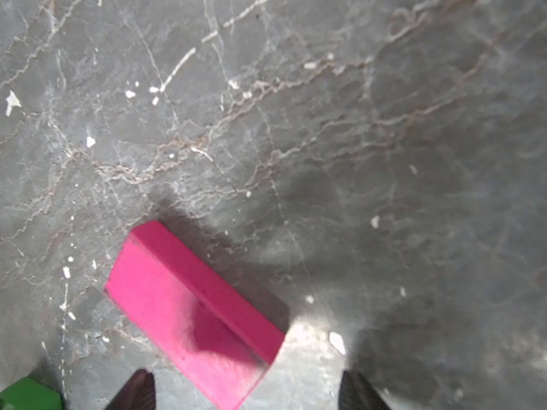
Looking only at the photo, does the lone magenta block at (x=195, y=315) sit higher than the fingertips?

Yes.

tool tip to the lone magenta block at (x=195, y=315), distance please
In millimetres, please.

Estimated at 25 mm.

